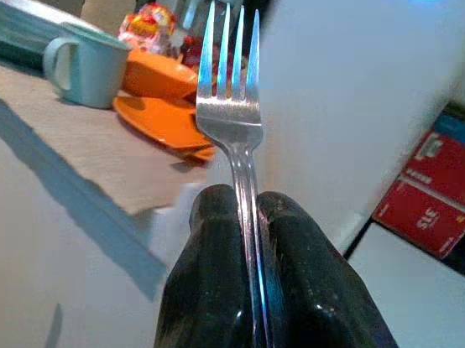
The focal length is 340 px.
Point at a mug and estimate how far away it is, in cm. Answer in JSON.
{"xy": [86, 77], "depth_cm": 39.4}
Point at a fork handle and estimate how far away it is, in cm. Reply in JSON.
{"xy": [239, 153], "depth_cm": 11.6}
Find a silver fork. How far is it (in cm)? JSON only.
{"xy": [230, 120], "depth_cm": 12.7}
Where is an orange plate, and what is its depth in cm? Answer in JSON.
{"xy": [144, 111], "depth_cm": 45.3}
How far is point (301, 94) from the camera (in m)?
0.17
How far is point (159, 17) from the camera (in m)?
0.72
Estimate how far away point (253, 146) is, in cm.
12.1
